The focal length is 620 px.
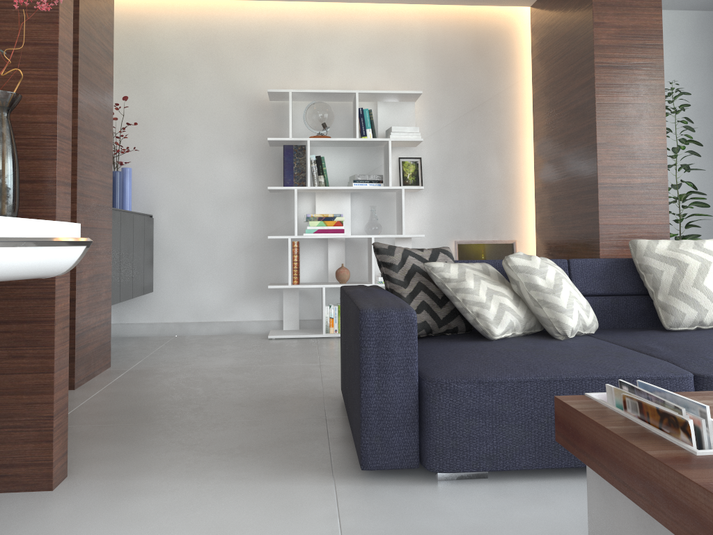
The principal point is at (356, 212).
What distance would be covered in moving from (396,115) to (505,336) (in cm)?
285

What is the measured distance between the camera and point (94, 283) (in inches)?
127

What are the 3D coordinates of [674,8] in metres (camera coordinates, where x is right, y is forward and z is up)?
(2.57, 4.97, 1.65)

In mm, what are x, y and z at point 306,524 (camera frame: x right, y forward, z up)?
(-122, 1513, -768)

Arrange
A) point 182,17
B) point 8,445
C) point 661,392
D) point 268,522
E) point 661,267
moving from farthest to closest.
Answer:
point 182,17 → point 661,267 → point 8,445 → point 268,522 → point 661,392

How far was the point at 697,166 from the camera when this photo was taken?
4954mm

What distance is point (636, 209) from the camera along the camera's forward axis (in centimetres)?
381

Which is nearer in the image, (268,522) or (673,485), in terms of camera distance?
(673,485)

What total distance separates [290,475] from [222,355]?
2075mm

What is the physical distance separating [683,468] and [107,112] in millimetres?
3299

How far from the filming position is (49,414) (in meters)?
1.75

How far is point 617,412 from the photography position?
1.25m

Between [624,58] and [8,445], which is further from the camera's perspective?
[624,58]

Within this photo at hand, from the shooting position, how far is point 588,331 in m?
2.49

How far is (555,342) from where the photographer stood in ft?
7.37

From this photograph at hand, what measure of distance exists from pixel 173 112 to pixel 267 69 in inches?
31.5

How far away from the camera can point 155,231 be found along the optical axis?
4.69 metres

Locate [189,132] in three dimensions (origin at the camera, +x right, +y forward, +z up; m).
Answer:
(-1.29, 4.75, 0.62)

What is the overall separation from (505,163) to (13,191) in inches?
146

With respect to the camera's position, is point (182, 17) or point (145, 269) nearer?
point (145, 269)

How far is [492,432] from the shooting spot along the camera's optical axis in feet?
5.77

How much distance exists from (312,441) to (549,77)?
3371 mm

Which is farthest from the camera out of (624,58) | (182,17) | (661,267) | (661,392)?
(182,17)
